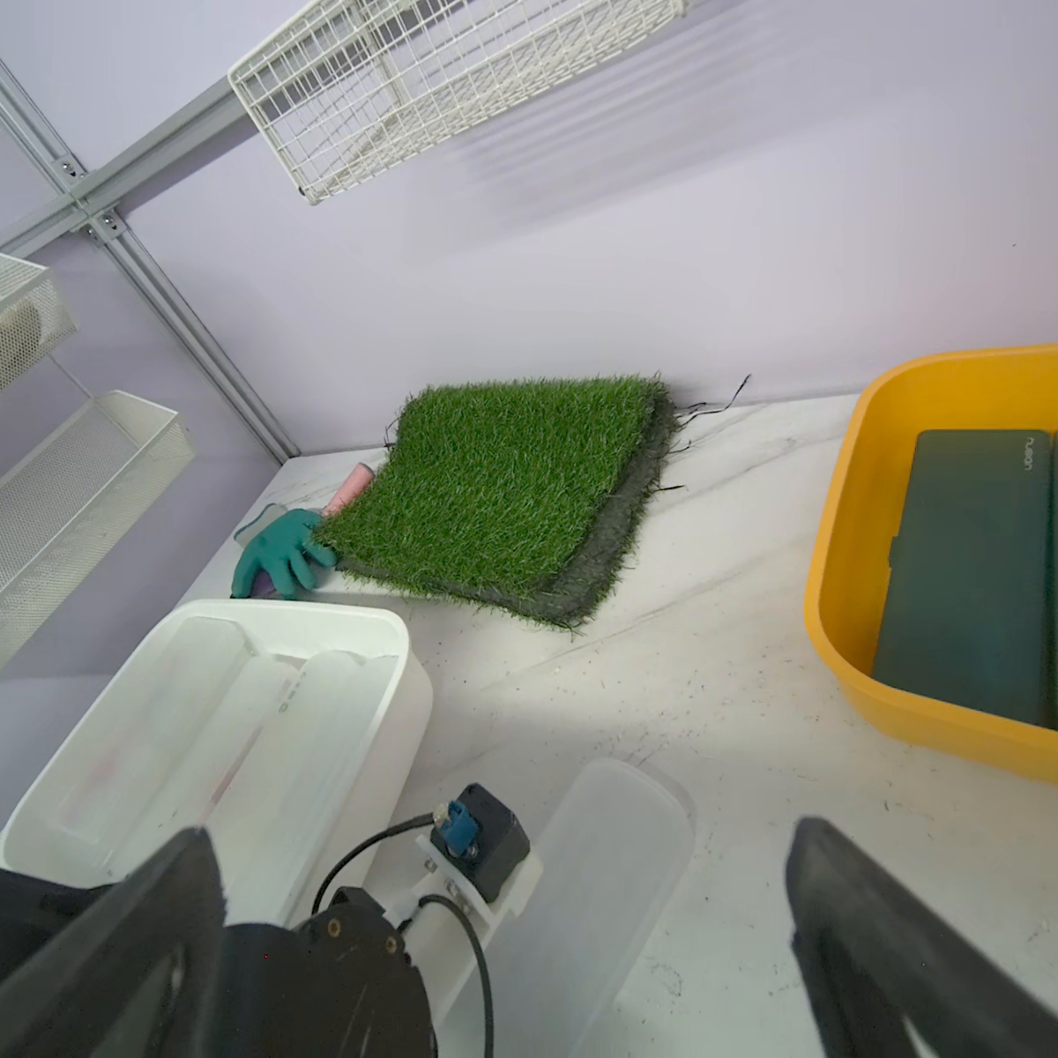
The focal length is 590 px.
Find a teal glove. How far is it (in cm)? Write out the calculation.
Location: (278, 548)
Edges: (233, 581), (317, 543)
Size in the image = sqrt((317 - 233)^2 + (581 - 543)^2) = 92 px
True size ≈ 11.0 cm
Distance = focal length * true size / size in the image = 590 * 11.0 / 92 = 70.5 cm
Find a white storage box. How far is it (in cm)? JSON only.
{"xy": [254, 729], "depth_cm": 51.0}
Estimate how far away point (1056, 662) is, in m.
0.284
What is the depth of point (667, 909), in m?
0.316
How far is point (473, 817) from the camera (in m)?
0.265
